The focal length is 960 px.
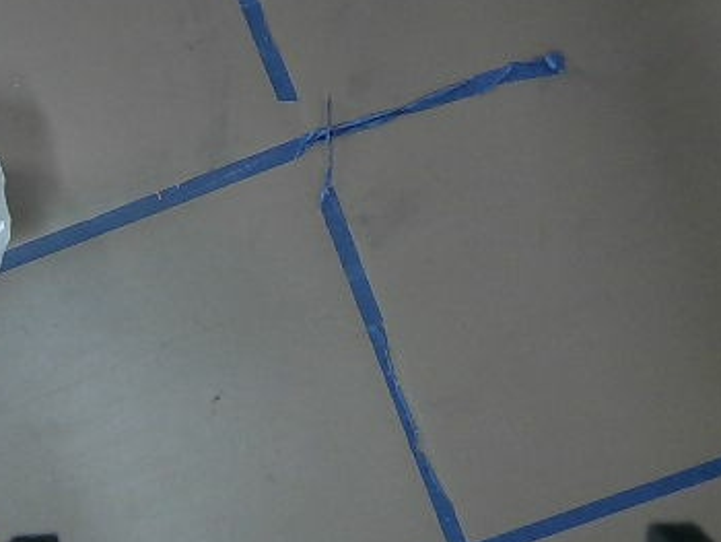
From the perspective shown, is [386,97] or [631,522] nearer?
[386,97]

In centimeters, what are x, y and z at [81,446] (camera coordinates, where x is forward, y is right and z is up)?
(51.2, -15.0, -9.4)

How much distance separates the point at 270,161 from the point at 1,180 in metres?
0.136

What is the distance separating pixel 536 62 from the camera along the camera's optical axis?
1.587 ft

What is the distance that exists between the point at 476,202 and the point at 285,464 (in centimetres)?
17.3

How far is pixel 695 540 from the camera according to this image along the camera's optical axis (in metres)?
0.144

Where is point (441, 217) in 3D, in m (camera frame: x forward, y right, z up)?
(0.497, 0.041, 0.028)

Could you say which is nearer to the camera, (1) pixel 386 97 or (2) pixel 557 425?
(1) pixel 386 97

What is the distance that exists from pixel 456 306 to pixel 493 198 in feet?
0.193

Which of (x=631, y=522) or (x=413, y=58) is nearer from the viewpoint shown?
(x=413, y=58)

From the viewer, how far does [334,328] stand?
50.6 centimetres

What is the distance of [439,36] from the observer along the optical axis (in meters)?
0.478

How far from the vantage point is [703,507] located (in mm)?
537

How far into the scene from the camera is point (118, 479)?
517 mm

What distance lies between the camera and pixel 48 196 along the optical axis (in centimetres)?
48.4

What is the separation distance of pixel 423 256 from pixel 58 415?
0.696ft

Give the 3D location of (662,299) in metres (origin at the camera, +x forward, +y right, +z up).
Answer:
(0.512, 0.155, -0.014)

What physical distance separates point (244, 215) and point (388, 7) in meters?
0.128

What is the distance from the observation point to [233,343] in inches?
19.88

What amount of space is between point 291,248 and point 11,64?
0.172 metres

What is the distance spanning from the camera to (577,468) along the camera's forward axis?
52.9cm
